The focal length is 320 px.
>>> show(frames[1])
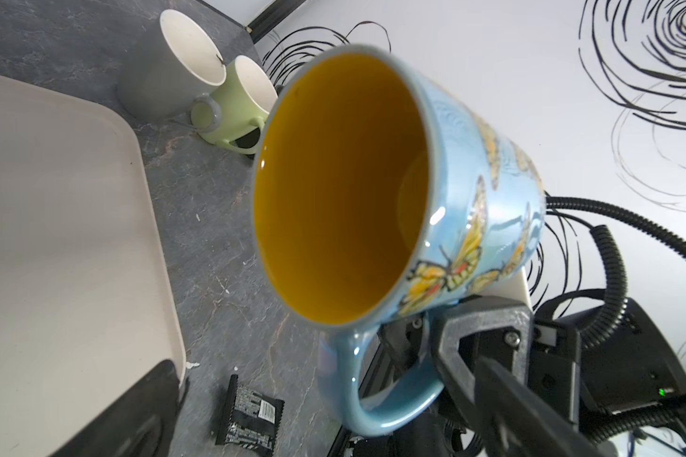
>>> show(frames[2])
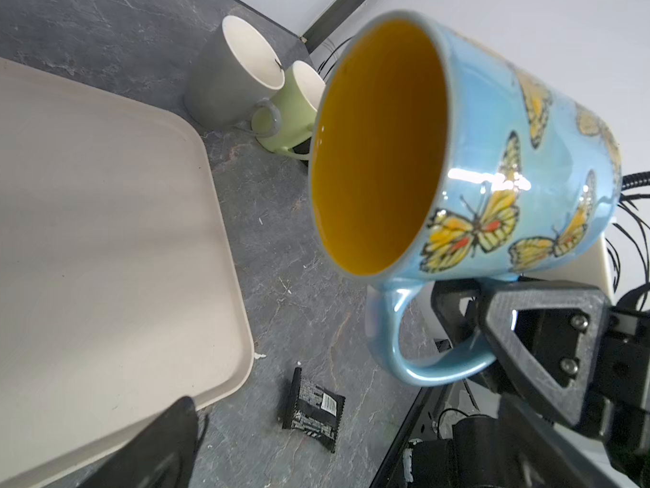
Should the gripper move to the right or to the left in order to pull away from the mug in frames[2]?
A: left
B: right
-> A: left
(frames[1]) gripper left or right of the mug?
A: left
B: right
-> B: right
